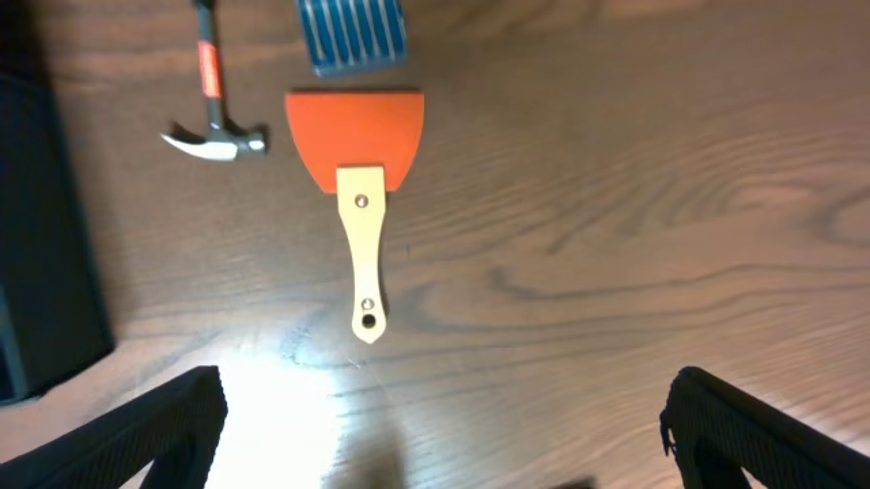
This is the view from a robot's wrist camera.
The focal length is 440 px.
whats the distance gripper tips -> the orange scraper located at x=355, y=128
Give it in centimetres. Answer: 25.3 cm
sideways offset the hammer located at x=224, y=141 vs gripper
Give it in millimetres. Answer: 142 mm left
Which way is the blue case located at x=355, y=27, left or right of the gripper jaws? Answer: left
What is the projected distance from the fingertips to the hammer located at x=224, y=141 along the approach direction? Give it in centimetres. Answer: 22.9 cm
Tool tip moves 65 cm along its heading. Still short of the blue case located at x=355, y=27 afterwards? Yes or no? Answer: no
